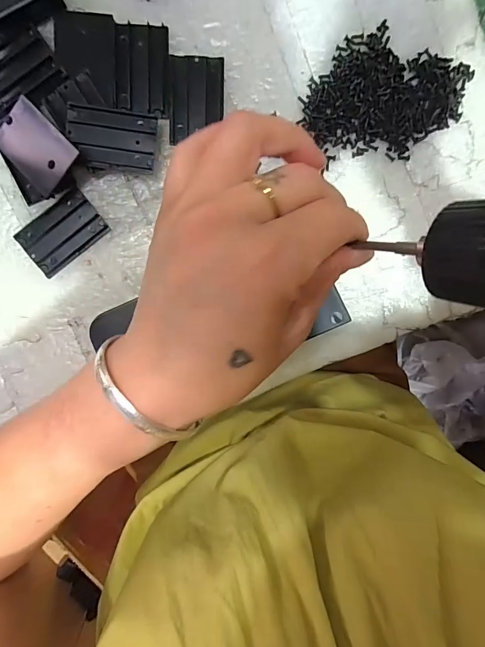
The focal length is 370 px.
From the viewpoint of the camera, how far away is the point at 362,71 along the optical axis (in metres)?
0.240

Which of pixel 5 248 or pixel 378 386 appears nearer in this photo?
pixel 5 248

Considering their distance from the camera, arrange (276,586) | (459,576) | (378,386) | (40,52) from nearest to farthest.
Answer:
(459,576)
(276,586)
(40,52)
(378,386)

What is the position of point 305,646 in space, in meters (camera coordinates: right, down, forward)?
(0.025, 0.127, 0.146)

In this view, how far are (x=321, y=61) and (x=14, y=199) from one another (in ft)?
0.735

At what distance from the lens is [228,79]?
0.245 m

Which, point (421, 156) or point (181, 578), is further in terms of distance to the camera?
point (421, 156)

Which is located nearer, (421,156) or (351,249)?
(351,249)

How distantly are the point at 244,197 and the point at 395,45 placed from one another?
209mm

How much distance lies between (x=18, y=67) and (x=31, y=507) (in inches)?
9.94

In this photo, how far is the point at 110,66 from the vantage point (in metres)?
0.233

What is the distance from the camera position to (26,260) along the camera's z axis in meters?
0.253

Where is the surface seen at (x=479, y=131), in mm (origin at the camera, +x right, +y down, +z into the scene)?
(163, -132, 254)

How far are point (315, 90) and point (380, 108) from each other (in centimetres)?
4.4

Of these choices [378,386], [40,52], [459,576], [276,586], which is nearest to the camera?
[459,576]

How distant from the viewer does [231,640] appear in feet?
0.492

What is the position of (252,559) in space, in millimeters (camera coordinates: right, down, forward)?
(5, 113, 177)

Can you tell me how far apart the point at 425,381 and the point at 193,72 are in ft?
2.582

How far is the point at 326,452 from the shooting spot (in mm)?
235

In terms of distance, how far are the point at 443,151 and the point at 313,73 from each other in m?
0.104

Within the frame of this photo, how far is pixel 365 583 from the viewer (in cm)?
15.8

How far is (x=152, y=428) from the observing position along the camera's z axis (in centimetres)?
14.7

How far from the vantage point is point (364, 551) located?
16.7 cm
